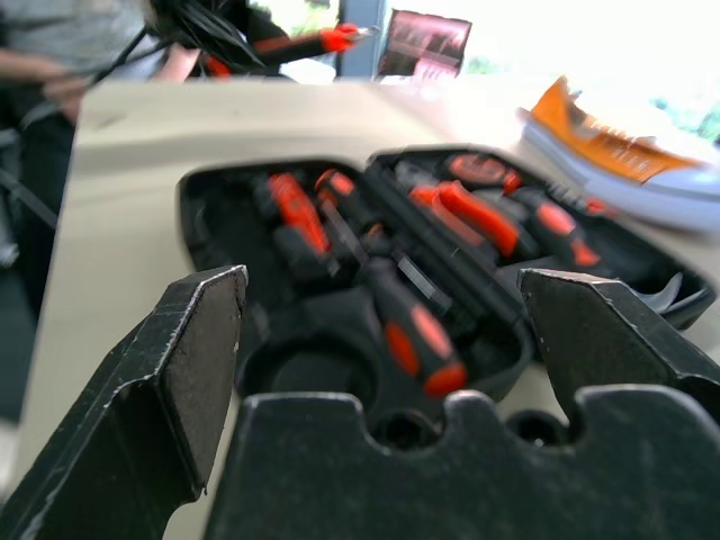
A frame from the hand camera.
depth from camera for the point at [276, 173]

34.3 cm

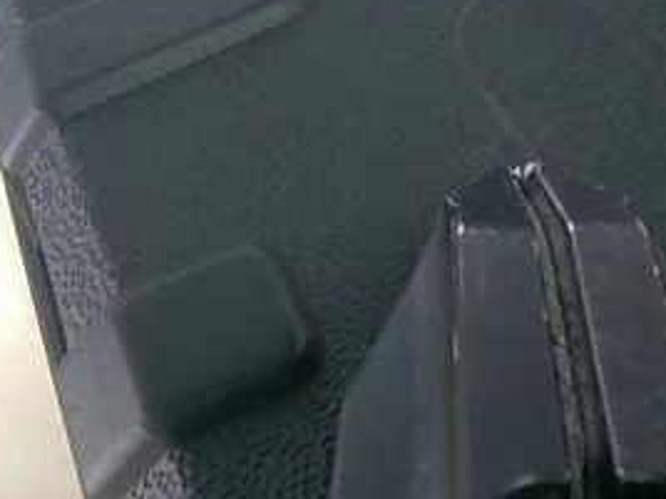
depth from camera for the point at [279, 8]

12.4 cm

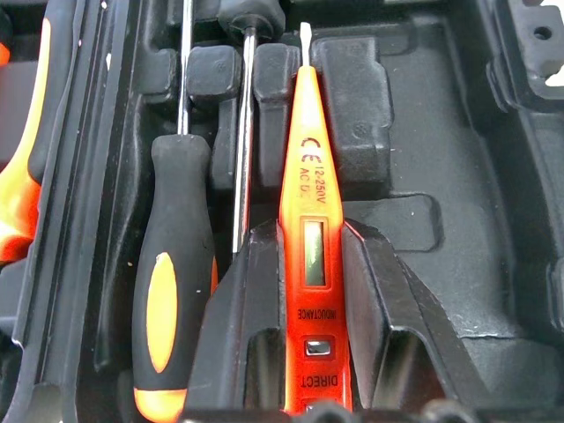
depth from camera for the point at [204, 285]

10.1 cm

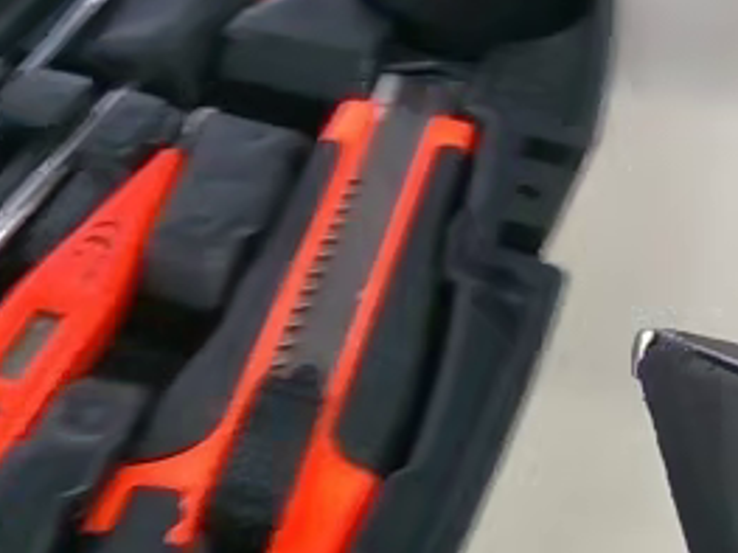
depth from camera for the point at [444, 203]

21.8 cm

